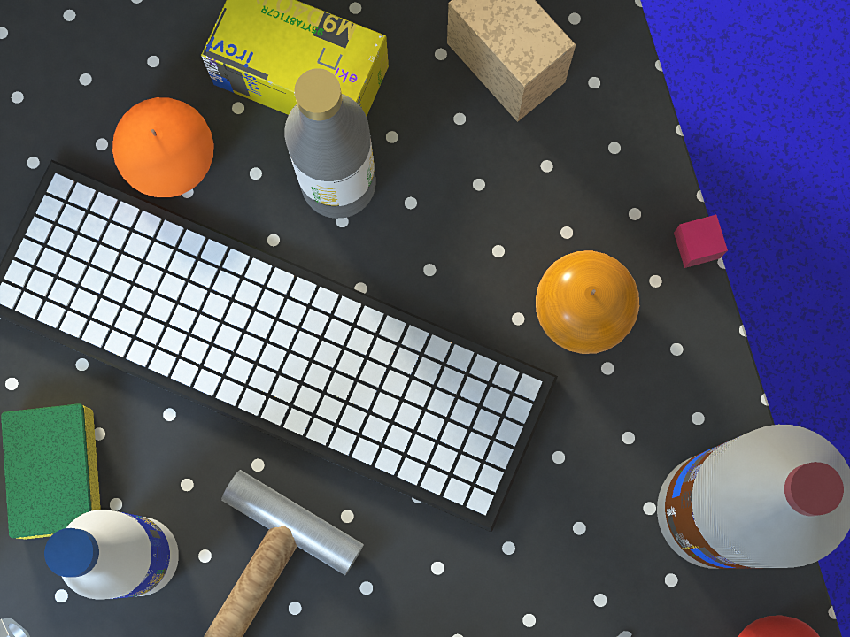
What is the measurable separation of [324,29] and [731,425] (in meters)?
0.44

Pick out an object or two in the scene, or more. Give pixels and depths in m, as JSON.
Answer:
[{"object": "bottle", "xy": [758, 501], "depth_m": 0.895}]

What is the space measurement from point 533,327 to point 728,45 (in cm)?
85.7

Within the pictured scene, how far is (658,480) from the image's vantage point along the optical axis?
1.17 meters

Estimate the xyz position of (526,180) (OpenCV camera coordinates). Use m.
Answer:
(0.081, -0.110, 1.205)

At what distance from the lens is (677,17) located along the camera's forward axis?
191.4 cm

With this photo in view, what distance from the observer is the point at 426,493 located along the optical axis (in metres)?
1.15

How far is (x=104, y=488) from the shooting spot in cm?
116.5

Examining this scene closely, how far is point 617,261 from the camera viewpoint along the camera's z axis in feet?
3.74

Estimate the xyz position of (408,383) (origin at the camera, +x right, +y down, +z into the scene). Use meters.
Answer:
(-0.013, 0.050, 1.164)

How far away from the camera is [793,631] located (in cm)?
109.0

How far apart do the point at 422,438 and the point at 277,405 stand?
0.11 meters

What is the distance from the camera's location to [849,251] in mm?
1863

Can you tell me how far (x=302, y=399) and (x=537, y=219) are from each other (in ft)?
0.77

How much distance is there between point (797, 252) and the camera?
186.3cm
